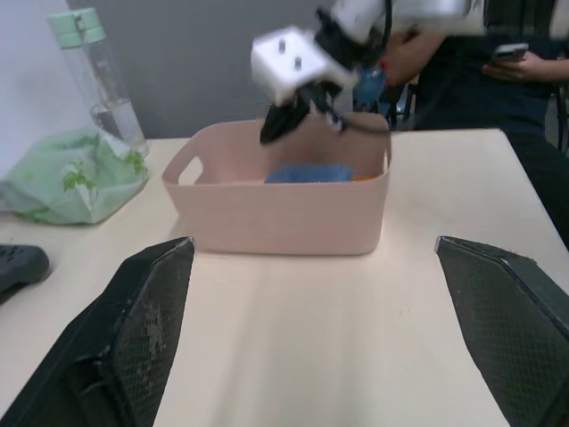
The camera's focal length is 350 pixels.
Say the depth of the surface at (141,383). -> The estimated depth of the surface at (141,383) from the camera is 6.3 centimeters.
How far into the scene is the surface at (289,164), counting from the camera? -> From the lens, the surface at (289,164) is about 46.8 centimeters away.
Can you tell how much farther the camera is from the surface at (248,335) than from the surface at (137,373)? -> Relative to the camera, the surface at (248,335) is deeper than the surface at (137,373) by 24.8 centimeters.
